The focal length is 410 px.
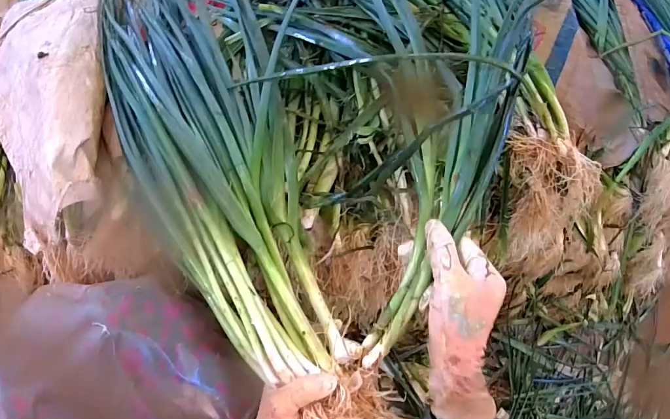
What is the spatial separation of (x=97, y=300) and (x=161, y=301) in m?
0.062

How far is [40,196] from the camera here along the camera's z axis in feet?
1.352

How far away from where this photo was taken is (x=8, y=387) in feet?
0.691

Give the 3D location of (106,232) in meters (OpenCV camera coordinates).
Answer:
(-0.298, 0.021, 0.470)

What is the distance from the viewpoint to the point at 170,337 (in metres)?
0.320

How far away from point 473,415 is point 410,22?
0.404 metres

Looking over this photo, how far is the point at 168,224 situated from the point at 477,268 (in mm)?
308

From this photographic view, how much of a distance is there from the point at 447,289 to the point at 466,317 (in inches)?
1.06

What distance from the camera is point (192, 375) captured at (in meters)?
0.312

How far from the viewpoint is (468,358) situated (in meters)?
0.292

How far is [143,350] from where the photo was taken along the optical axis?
0.291 meters

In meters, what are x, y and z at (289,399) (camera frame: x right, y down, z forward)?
(-0.034, 0.152, 0.298)

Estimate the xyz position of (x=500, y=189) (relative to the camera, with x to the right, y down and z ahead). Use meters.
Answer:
(0.232, -0.035, 0.532)

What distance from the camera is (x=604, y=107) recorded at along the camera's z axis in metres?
0.579

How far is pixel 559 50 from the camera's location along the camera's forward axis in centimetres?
59.3

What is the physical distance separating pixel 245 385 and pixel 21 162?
0.447 meters

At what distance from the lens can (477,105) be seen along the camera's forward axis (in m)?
0.342
